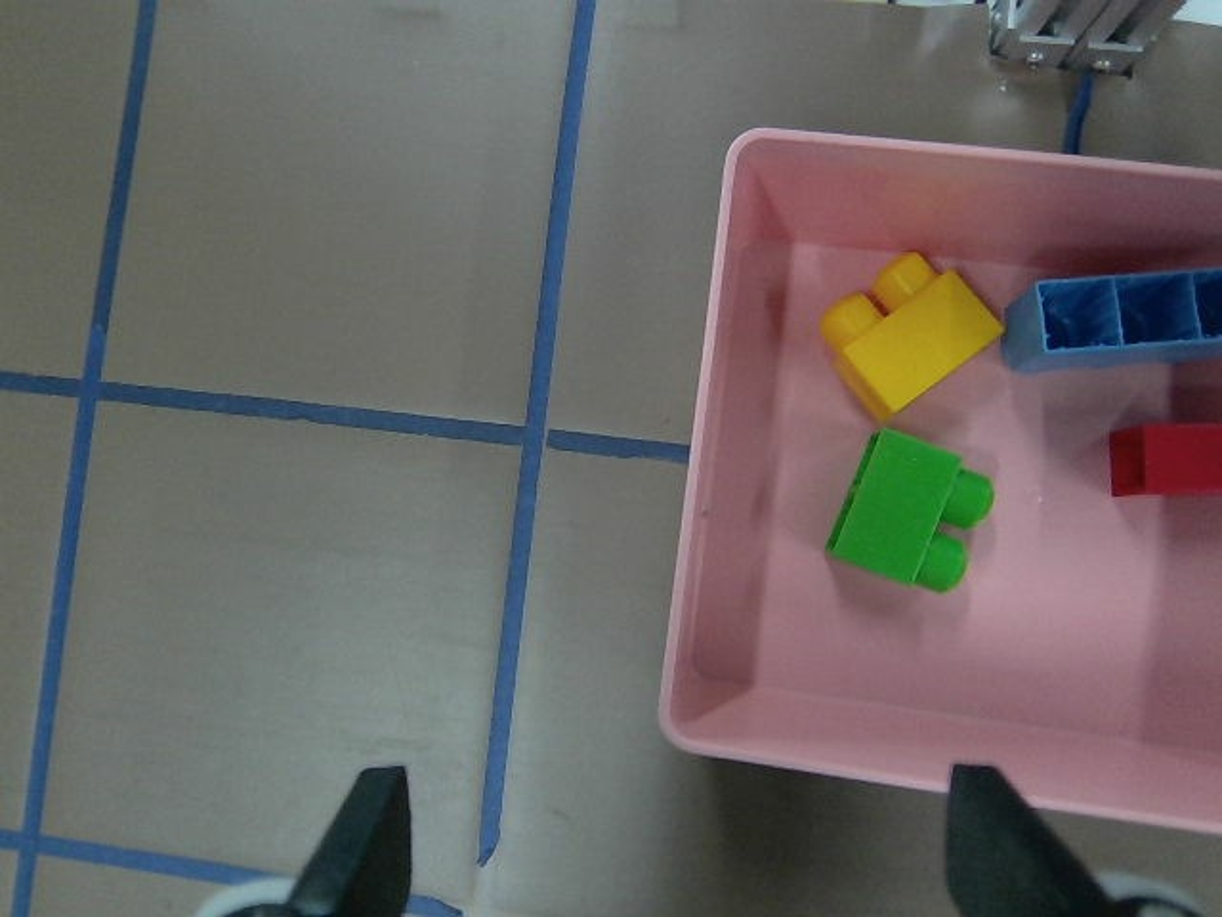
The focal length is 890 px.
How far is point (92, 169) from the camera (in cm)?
47.7
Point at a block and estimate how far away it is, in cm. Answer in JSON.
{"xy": [909, 488], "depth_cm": 39.3}
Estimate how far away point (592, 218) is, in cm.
44.9
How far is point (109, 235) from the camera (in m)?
0.473
